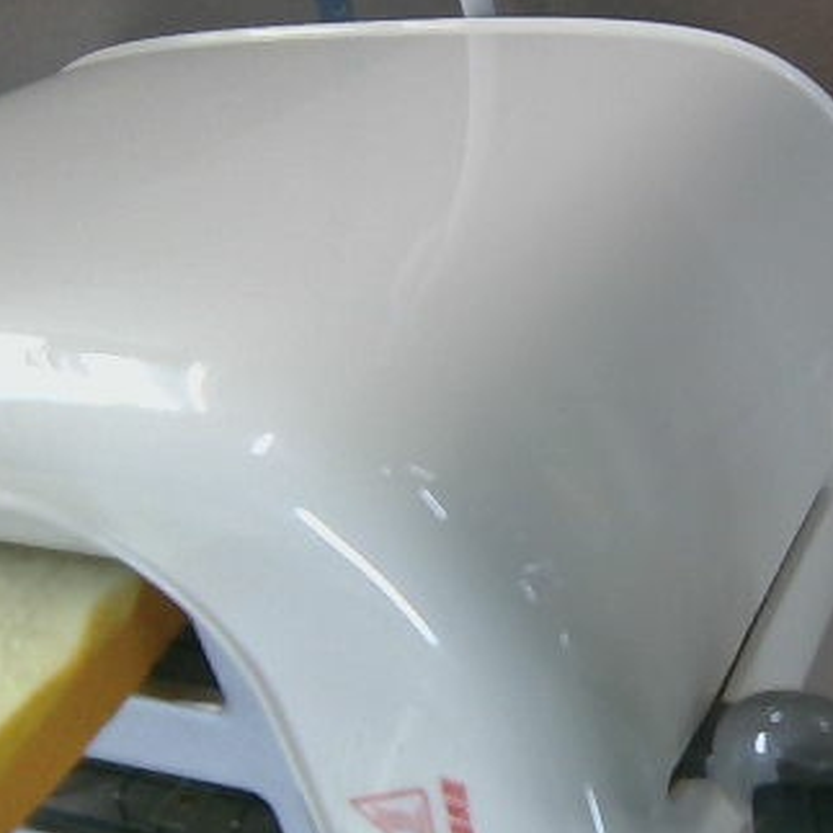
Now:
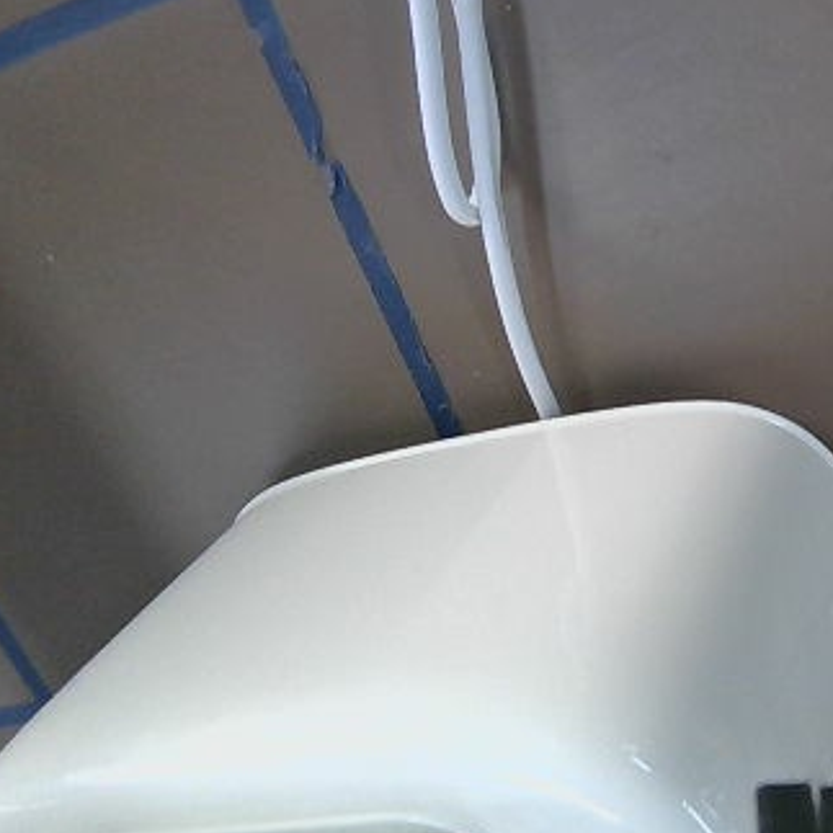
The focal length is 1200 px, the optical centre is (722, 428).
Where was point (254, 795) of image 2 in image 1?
out of view
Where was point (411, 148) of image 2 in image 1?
out of view
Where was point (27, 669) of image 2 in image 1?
out of view
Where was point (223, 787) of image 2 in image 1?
out of view
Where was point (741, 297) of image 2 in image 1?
out of view
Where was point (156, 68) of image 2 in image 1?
out of view
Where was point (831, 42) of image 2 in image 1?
out of view
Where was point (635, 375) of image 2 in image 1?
out of view
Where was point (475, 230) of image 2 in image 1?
out of view
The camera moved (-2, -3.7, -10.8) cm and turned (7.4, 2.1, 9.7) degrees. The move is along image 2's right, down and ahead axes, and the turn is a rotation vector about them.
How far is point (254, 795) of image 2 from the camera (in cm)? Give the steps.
In image 1: out of view, so can't triangulate
Depth by eye ≈ 25.9 cm
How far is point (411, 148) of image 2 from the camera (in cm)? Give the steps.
In image 1: out of view, so can't triangulate
Depth by eye ≈ 35.9 cm
